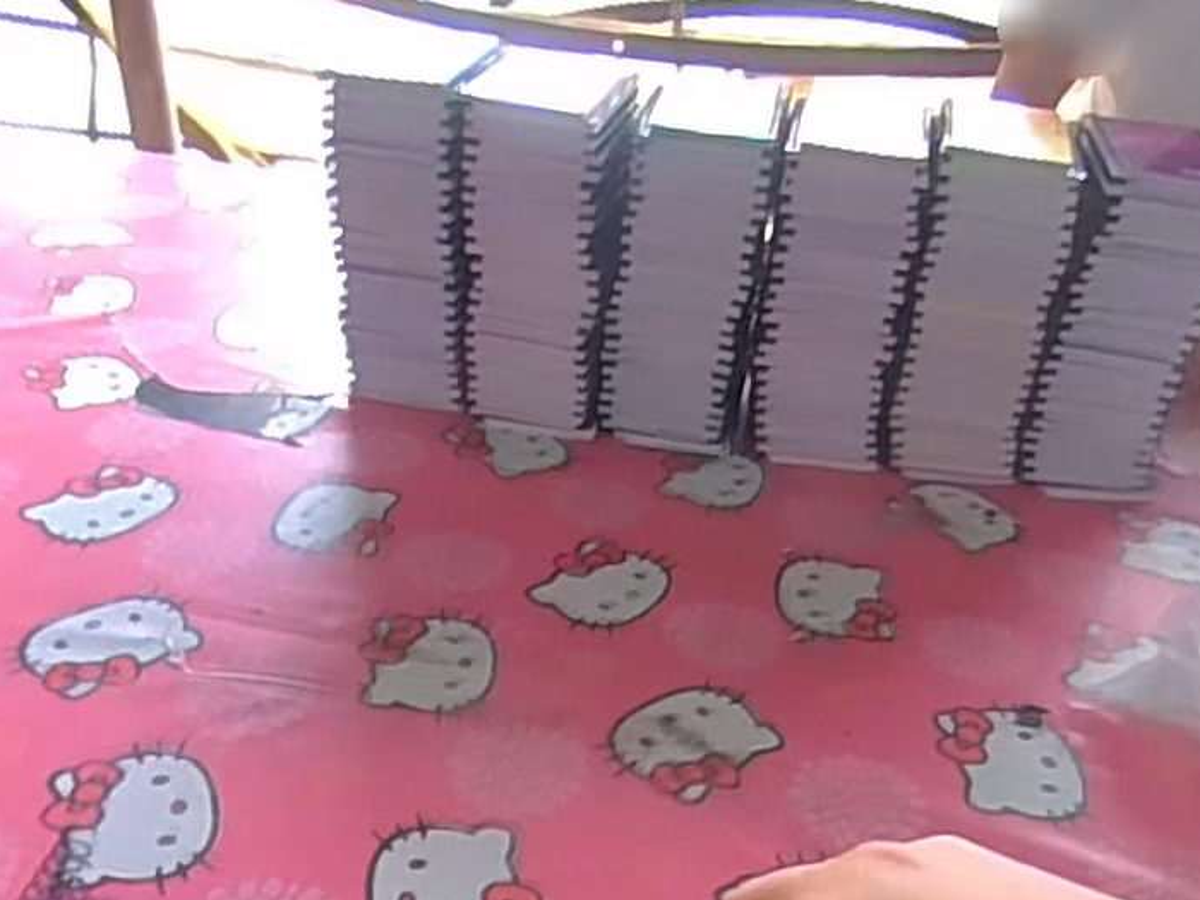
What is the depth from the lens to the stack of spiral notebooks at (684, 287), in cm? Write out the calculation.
Edge pixels: (721, 84), (655, 446)
Actual span across the line of sight ≈ 26.4 cm
Span in the image = √((721 - 655)² + (446 - 84)²) = 368 px
Focal length ≈ 1170 px
Depth = focal length · actual span / span in the image = 1170 · 26.4 / 368 = 83.9 cm
